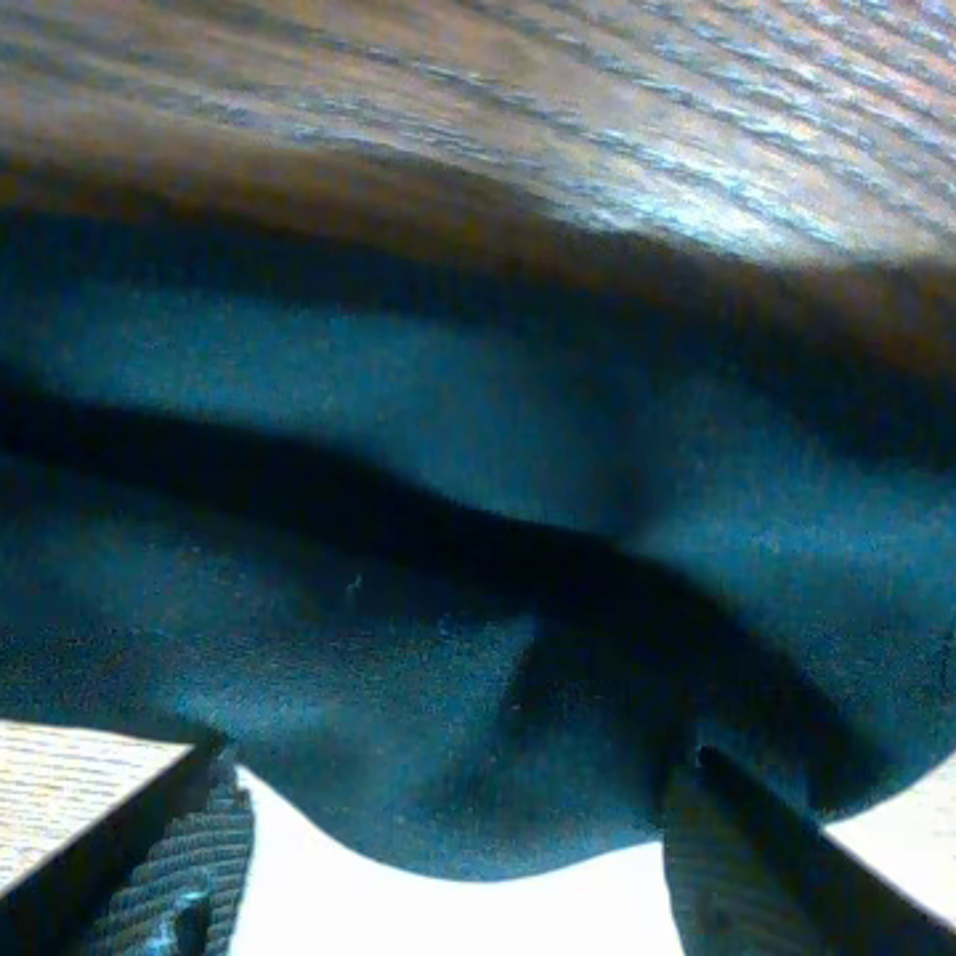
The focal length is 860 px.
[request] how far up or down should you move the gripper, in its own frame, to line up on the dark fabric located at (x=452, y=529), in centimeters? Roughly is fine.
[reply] up by 3
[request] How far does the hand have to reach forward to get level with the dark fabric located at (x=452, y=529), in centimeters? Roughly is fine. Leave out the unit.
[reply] 1
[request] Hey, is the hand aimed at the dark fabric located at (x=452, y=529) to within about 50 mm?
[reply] Yes.
